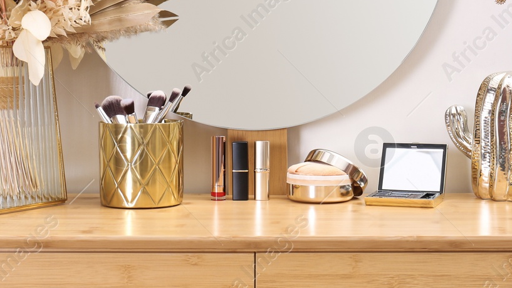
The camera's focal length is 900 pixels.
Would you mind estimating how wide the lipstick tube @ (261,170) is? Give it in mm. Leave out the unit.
22
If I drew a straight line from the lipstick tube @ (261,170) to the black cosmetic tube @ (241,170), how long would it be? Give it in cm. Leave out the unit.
2.6
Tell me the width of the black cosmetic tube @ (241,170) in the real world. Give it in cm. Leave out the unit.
2.1
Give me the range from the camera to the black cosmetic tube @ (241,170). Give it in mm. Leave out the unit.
1151
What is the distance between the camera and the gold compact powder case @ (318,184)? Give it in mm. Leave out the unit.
1120
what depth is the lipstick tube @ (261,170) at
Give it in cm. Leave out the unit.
115.5
